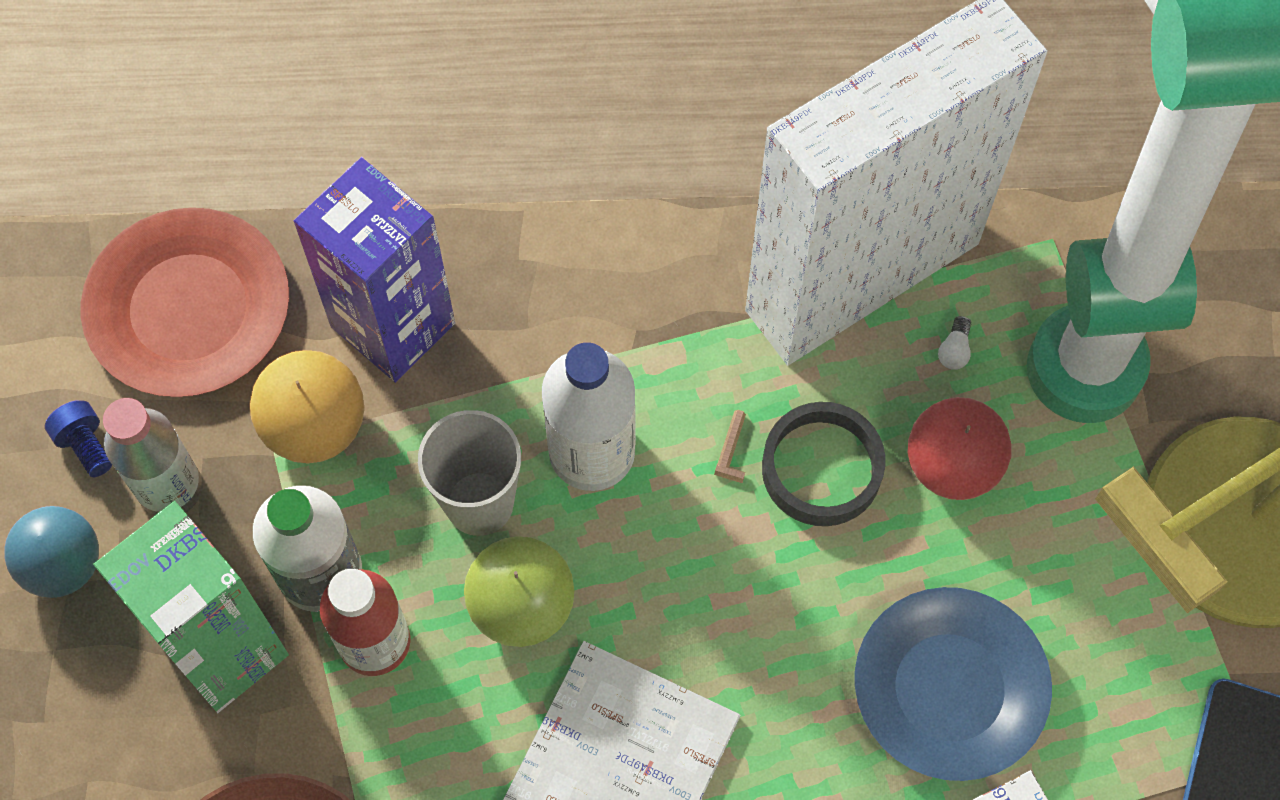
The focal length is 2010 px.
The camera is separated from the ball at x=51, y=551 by 5ft.
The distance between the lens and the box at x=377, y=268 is 5ft.
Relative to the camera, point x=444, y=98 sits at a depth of 8ft.
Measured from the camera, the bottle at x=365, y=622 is 5ft away.
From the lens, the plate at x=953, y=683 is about 5ft away.
